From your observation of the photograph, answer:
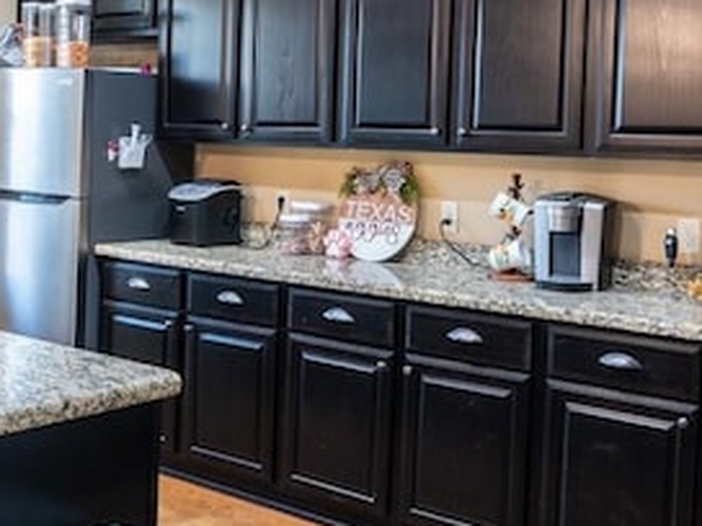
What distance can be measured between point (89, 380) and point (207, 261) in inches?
91.8

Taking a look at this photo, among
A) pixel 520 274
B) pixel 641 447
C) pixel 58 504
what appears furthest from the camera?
pixel 520 274

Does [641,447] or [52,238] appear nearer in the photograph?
[641,447]

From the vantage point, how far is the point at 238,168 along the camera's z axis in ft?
16.2

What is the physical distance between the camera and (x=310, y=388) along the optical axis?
13.3ft

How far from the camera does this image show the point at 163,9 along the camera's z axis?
470 centimetres

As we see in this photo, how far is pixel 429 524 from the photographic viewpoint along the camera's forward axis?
380 cm

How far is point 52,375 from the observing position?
1954 mm

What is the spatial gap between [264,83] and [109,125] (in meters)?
0.68

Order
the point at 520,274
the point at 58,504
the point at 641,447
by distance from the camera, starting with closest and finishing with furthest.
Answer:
the point at 58,504, the point at 641,447, the point at 520,274

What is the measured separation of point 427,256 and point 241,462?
1.07m

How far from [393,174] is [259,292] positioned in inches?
30.6

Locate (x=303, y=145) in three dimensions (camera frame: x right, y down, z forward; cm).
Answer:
(-19, -47, 437)

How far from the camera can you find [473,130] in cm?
394

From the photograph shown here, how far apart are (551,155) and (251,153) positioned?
1.49 m

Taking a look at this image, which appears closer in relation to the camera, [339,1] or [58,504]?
[58,504]

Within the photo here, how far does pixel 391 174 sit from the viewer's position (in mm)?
4478

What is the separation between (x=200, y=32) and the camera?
15.1 feet

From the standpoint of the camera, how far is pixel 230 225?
15.5ft

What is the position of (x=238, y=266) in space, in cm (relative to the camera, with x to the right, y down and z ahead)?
(-43, 1, 417)

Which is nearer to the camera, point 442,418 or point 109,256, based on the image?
point 442,418

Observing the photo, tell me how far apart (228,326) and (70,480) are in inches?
92.4

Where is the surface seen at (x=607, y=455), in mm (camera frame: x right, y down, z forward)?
(743, 560, 3434)
